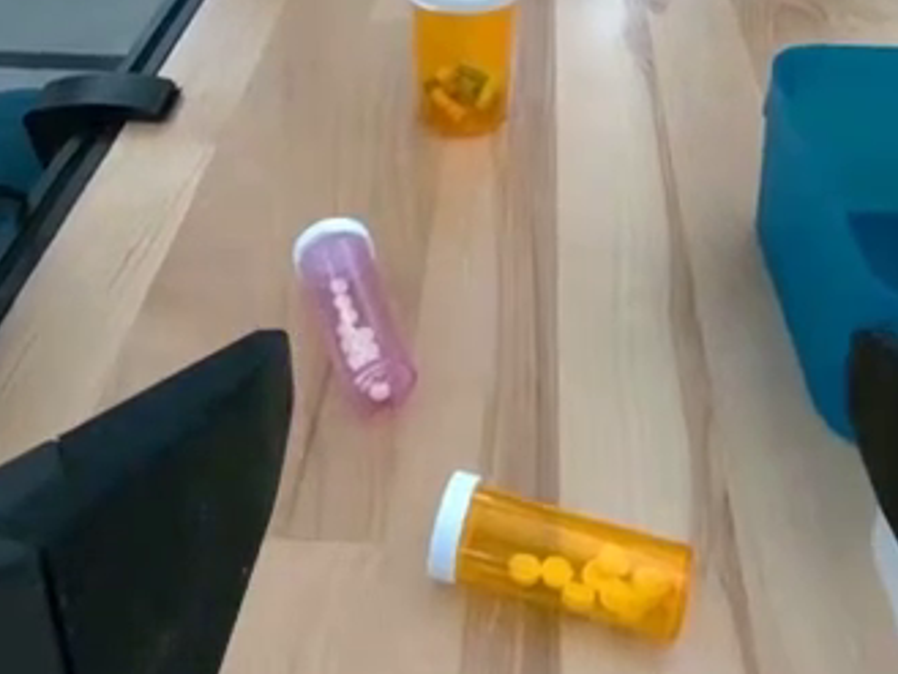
Determine whether the slim pink bottle located at (334, 246) is narrower than 1.9 in. Return JSON. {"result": true}
How far from the teal bin located at (880, 113) is the slim pink bottle located at (334, 246)? Give it in inches. Round it. Return JSON. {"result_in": 8}
